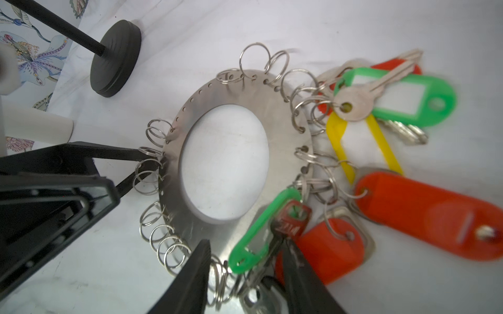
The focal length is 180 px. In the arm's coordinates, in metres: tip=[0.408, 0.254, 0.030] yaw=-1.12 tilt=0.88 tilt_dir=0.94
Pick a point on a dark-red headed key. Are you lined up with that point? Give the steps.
Dark-red headed key: pixel (292, 221)
Going straight down, the gripper lands at: (243, 248)
Offset right in the image ≈ 0.027 m
Offset up in the image ≈ 0.014 m
Image right, in the arm's axes = (cos(yaw), sin(yaw)) = (cos(-1.12), sin(-1.12)) = (0.436, -0.900)
Image up, in the arm's axes = (-sin(yaw), cos(yaw)) = (0.900, 0.436)
Move = offset right · image right + offset up · image up = 0.027 · (0.436, -0.900) + 0.014 · (0.900, 0.436) = (0.024, -0.018) m
New position = tip + move = (0.408, 0.254) + (0.024, -0.018) = (0.432, 0.236) m
Length of the move = √(0.024² + (-0.018)²) = 0.030 m
Lined up (within 0.02 m)? 0.030 ≥ 0.02, so no
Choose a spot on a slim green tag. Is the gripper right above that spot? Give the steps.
Slim green tag: pixel (261, 230)
Going straight down, the gripper lands at: (243, 248)
Offset right in the image ≈ 0.009 m
Offset up in the image ≈ 0.009 m
Image right, in the arm's axes = (cos(yaw), sin(yaw)) = (cos(-1.12), sin(-1.12)) = (0.436, -0.900)
Image up, in the arm's axes = (-sin(yaw), cos(yaw)) = (0.900, 0.436)
Move = offset right · image right + offset up · image up = 0.009 · (0.436, -0.900) + 0.009 · (0.900, 0.436) = (0.012, -0.004) m
New position = tip + move = (0.408, 0.254) + (0.012, -0.004) = (0.420, 0.250) m
Length of the move = √(0.012² + (-0.004)²) = 0.013 m
Lined up (within 0.02 m)? 0.013 < 0.02, so yes
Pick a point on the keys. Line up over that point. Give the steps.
Keys: pixel (354, 106)
Going straight down, the gripper lands at: (243, 248)
Offset right in the image ≈ 0.062 m
Offset up in the image ≈ 0.068 m
Image right, in the arm's axes = (cos(yaw), sin(yaw)) = (cos(-1.12), sin(-1.12)) = (0.436, -0.900)
Image up, in the arm's axes = (-sin(yaw), cos(yaw)) = (0.900, 0.436)
Move = offset right · image right + offset up · image up = 0.062 · (0.436, -0.900) + 0.068 · (0.900, 0.436) = (0.088, -0.026) m
New position = tip + move = (0.408, 0.254) + (0.088, -0.026) = (0.496, 0.228) m
Length of the move = √(0.088² + (-0.026)²) = 0.092 m
Lined up before moving (within 0.02 m)? 0.092 ≥ 0.02, so no
